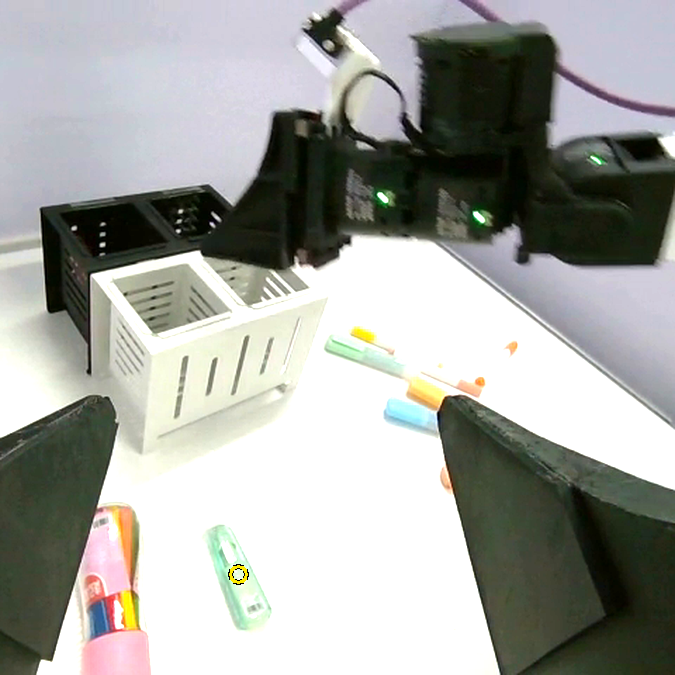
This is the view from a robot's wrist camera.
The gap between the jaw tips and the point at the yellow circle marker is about 326 millimeters.
